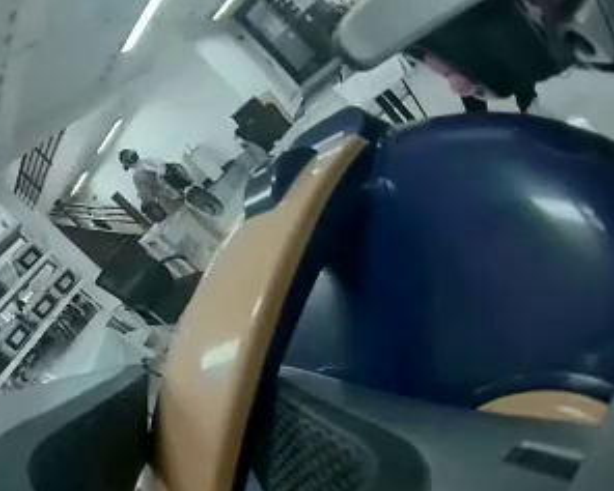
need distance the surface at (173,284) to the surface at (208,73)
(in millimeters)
Looks like 3765 millimeters.

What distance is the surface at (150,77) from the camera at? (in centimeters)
The surface at (150,77) sits about 430.3 centimeters away.

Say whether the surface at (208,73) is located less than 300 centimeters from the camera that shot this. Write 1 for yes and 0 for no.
0

